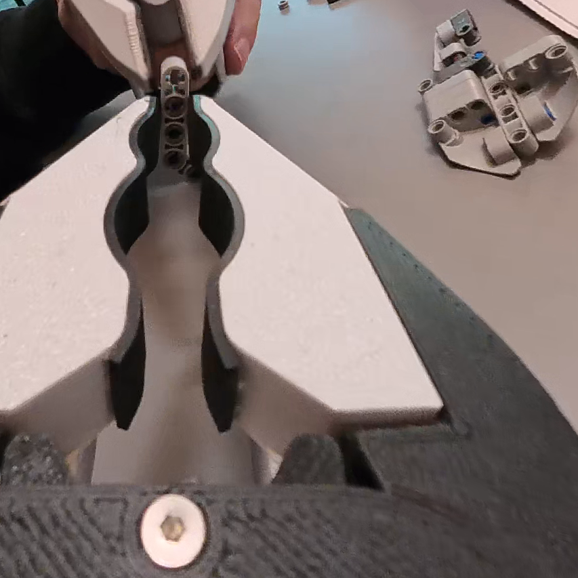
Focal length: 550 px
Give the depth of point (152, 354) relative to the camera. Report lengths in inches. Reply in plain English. Point (152, 354) is at a depth of 8.5 inches.
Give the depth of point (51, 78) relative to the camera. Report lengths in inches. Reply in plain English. Point (51, 78) is at a depth of 11.7 inches.
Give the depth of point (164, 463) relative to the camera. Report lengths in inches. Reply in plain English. Point (164, 463) is at a depth of 7.5 inches.
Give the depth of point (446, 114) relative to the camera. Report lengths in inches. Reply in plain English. Point (446, 114) is at a depth of 9.2 inches.
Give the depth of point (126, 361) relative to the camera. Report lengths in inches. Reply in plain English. Point (126, 361) is at a depth of 2.9 inches.
